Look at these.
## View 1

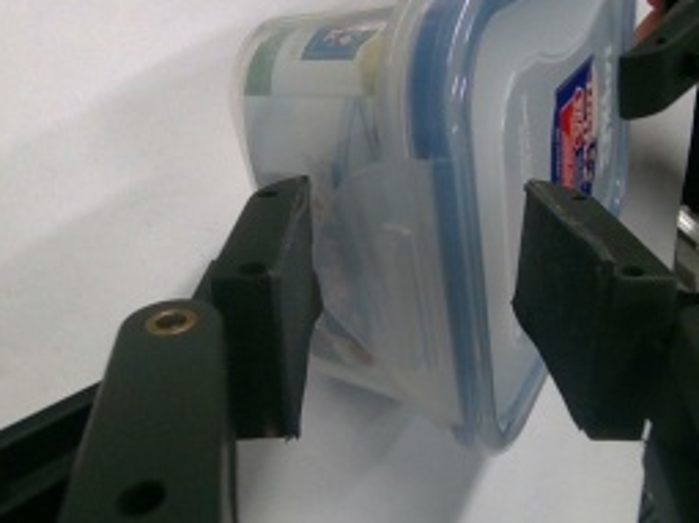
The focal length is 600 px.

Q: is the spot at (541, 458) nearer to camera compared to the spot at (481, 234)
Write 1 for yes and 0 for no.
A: 0
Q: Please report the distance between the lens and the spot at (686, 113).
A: 33.5 centimeters
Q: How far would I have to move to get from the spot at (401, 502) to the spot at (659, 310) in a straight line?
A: 8.2 centimeters
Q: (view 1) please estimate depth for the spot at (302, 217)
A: 10.1 centimeters
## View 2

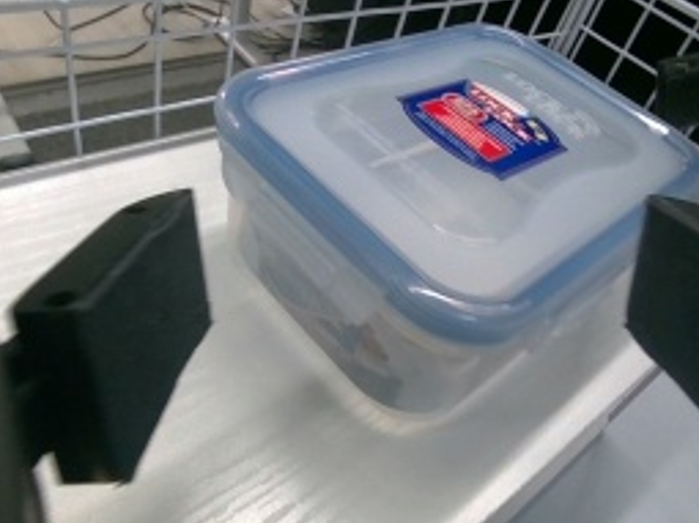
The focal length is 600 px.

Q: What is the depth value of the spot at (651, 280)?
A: 10.0 centimeters
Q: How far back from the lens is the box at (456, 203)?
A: 13.5 centimeters
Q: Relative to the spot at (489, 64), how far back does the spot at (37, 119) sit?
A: 123.9 centimeters
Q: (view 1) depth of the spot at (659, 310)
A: 7.7 centimeters
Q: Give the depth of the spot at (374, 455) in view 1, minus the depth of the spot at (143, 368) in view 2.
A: 4.9 centimeters
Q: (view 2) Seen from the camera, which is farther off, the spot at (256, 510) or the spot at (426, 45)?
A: the spot at (426, 45)
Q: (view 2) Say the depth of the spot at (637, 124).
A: 17.4 centimeters
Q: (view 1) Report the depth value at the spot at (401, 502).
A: 13.7 centimeters
